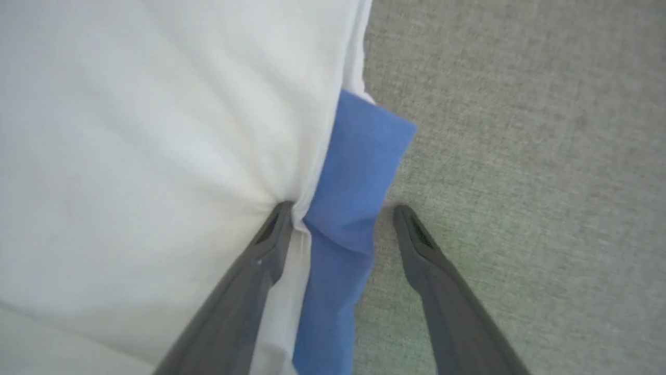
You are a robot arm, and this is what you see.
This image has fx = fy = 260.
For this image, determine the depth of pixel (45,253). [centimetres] 9.9 cm
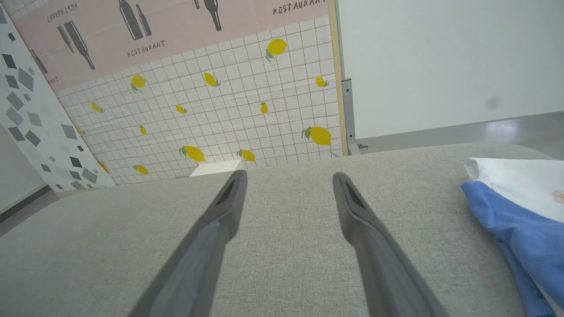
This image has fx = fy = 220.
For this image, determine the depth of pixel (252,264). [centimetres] 22.4 cm
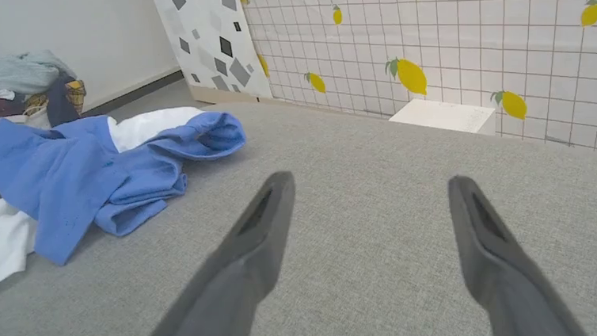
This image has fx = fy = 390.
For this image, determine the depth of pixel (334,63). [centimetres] 114.1 cm
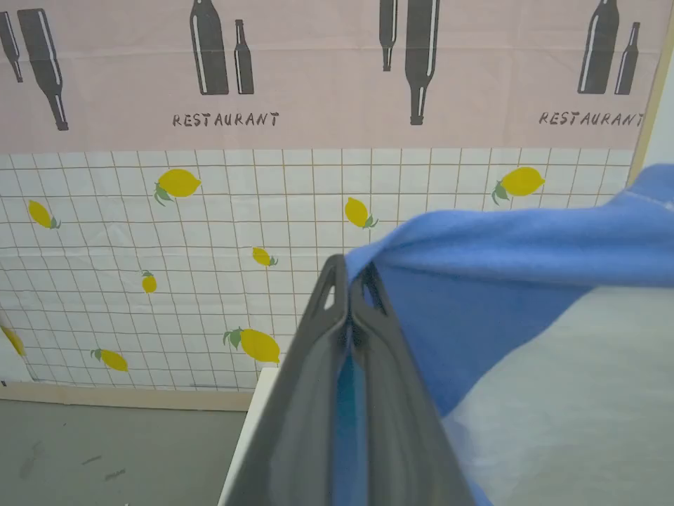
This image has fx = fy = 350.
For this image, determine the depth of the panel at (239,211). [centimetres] 63.2 cm
